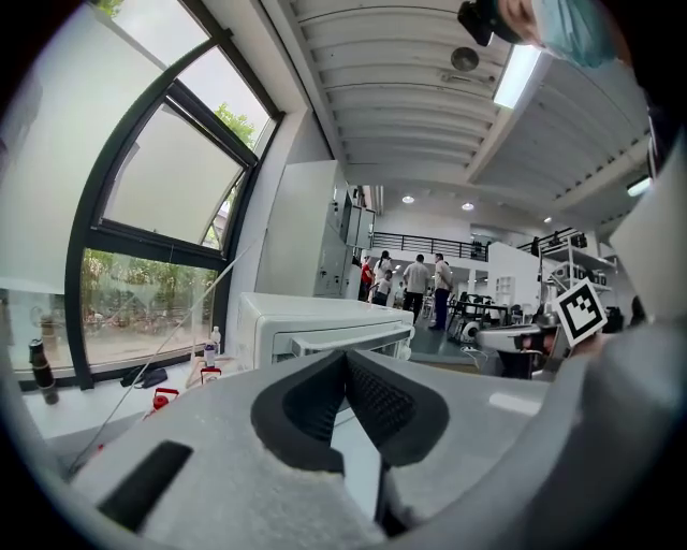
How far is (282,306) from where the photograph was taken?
288mm

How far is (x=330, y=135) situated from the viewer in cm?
160.3

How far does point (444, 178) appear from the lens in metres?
1.911

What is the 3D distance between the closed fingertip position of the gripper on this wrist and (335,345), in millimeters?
110

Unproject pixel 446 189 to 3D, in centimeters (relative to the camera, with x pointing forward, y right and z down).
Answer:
(206.4, 155.3, -122.5)

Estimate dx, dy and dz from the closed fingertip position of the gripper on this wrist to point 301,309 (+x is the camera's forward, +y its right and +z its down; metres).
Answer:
(0.182, -0.087, 0.021)

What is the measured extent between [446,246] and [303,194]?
6662 mm

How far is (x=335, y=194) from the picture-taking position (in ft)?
3.308

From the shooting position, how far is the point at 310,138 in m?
1.320

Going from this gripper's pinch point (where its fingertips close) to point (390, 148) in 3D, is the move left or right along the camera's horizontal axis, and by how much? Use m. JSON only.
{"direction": "right", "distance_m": 0.627}

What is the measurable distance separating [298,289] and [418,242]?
21.073ft

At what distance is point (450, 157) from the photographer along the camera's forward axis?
1.714 m

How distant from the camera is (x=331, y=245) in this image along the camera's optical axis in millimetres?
1057

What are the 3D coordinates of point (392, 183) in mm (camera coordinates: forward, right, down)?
(2242, 744, -1333)

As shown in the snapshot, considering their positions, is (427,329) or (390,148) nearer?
(390,148)

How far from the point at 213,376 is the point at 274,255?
75.6 cm

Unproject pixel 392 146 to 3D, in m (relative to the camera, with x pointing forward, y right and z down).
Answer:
(1.816, 0.656, -1.666)

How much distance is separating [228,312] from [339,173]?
128.3 centimetres

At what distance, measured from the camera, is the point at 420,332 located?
2.950m

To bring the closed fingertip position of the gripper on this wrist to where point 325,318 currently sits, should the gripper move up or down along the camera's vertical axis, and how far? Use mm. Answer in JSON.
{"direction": "down", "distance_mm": 25}

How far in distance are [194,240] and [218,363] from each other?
838 millimetres

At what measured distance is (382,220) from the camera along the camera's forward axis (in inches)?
257.70

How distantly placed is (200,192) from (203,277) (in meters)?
0.587

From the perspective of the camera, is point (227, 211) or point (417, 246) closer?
point (227, 211)

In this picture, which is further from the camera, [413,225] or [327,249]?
[413,225]

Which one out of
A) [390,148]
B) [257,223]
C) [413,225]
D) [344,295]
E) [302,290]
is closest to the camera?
[302,290]

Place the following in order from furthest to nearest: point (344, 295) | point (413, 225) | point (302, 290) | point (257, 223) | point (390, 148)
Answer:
point (413, 225) → point (390, 148) → point (344, 295) → point (257, 223) → point (302, 290)
